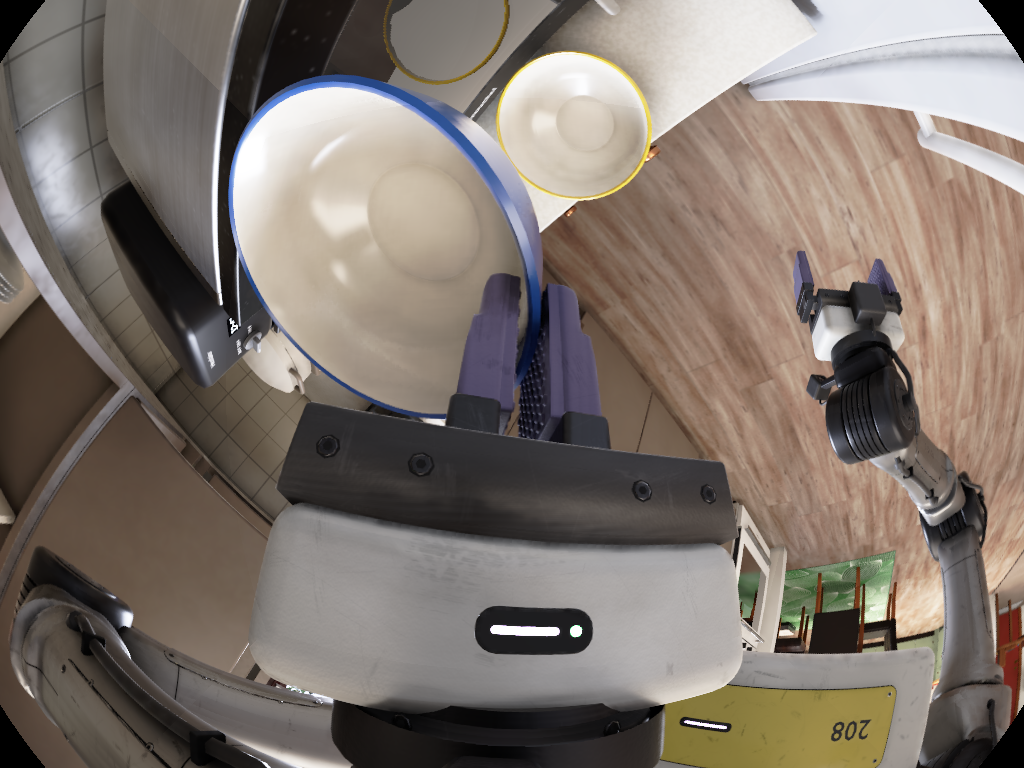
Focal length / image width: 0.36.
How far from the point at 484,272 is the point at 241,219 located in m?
0.118

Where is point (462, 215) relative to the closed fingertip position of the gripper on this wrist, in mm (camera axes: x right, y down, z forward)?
(-25, -50, 16)

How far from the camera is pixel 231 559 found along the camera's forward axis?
37.6cm

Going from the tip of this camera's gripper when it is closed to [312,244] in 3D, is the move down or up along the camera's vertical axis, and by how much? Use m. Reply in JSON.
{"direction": "up", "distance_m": 0.051}

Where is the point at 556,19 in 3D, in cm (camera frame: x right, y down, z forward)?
(4.0, -32.9, 20.9)

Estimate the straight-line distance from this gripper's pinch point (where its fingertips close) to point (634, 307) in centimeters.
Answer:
141.9

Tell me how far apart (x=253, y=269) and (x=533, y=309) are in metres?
0.144

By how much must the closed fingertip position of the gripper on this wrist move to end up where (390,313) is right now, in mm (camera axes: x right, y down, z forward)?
(-70, -16, 60)

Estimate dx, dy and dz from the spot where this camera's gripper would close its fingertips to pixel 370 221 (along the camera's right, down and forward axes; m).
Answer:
(-0.075, -0.059, 0.033)

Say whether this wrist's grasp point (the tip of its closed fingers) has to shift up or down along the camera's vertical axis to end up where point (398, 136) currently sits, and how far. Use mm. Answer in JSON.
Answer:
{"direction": "up", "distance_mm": 76}

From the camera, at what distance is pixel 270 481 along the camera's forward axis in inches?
41.66

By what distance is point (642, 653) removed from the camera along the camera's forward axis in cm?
4.7

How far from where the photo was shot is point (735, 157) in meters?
0.849

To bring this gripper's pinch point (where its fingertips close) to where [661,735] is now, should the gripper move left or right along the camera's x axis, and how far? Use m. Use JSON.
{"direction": "right", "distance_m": 0.023}

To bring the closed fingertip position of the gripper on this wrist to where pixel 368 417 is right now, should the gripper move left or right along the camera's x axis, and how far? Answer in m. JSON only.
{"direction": "left", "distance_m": 0.031}

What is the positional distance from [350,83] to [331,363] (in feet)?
0.464

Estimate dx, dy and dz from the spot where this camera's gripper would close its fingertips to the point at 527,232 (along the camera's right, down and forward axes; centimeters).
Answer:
(0.1, -1.6, -4.1)

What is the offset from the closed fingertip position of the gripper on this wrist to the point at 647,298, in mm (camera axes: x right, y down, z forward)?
(541, -321, 1238)

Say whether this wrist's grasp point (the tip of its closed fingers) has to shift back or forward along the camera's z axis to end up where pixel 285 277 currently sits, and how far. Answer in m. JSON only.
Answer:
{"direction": "forward", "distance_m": 0.029}

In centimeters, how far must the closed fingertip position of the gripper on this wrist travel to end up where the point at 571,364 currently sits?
4.2
